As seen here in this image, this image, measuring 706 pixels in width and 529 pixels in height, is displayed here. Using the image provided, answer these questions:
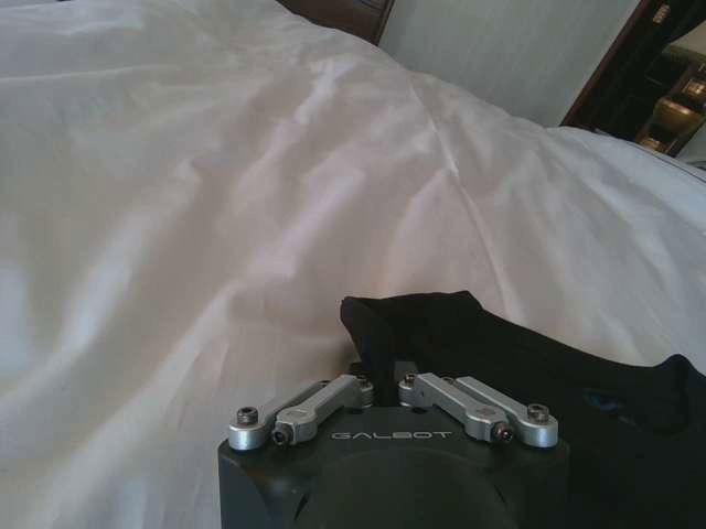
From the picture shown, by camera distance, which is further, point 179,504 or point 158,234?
point 158,234

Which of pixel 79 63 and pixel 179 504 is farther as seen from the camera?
pixel 79 63

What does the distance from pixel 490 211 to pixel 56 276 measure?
38.3 centimetres

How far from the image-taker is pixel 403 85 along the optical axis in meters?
0.843

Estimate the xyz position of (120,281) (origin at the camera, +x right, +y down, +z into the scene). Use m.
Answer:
(-0.107, 0.005, 0.198)

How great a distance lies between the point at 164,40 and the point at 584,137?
124.7 cm

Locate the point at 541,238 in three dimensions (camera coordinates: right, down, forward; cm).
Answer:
(19.8, -3.4, 46.3)

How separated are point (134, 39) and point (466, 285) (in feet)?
1.327

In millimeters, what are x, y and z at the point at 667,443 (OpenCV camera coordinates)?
(188, 104, 259)

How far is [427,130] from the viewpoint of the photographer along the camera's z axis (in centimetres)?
61.8

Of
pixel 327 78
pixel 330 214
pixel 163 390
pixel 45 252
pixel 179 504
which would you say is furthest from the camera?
pixel 327 78

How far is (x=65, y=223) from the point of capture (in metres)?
0.216

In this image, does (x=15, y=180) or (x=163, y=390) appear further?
(x=15, y=180)

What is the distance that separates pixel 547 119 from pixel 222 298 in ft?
11.954

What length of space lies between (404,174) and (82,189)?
292mm

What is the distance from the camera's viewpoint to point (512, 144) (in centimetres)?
81.6

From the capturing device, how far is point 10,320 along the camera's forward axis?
0.165 meters

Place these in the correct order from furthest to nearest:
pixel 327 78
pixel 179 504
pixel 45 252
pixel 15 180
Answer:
pixel 327 78, pixel 15 180, pixel 45 252, pixel 179 504

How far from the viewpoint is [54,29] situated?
366 mm

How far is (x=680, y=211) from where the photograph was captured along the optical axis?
37.12 inches

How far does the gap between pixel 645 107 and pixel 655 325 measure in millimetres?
3330

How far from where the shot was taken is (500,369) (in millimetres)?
252

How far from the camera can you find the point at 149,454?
137mm
